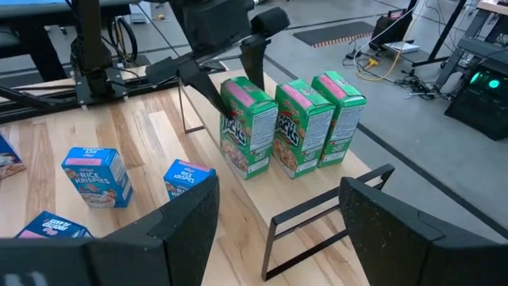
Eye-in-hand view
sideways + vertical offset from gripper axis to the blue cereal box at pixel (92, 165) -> left 27.4 cm, down 11.9 cm
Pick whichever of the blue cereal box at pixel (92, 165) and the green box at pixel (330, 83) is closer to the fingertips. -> the green box
